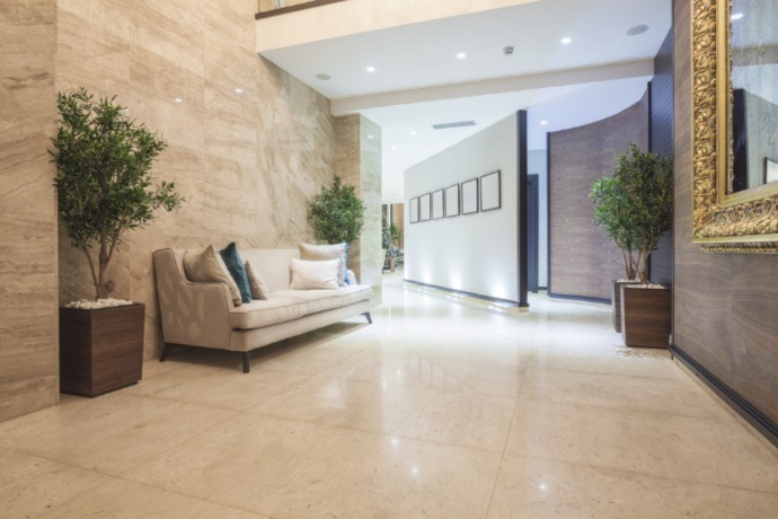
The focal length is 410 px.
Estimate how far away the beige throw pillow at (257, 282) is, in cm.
397.5
